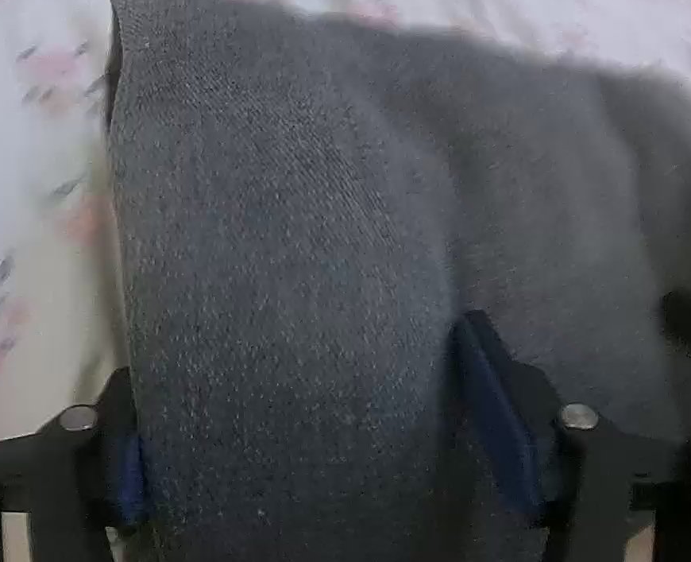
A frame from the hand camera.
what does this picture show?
a gripper with dark jaws and blue pads is at a piece of dark grey fabric lying on a white floral cloth.
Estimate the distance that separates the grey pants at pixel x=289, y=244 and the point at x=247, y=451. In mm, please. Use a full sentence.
Between the grey pants at pixel x=289, y=244 and the point at x=247, y=451, the distance is 45 mm.
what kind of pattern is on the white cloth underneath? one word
floral
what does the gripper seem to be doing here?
handling or folding a garment
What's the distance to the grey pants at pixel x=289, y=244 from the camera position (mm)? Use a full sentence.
The estimated depth of the grey pants at pixel x=289, y=244 from the camera is 105 mm.
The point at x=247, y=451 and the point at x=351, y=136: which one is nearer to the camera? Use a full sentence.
Of the point at x=247, y=451 and the point at x=351, y=136, the shallower in depth is the point at x=247, y=451.
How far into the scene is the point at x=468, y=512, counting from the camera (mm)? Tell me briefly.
The depth of the point at x=468, y=512 is 110 mm.
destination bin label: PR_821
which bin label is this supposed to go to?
PR_821
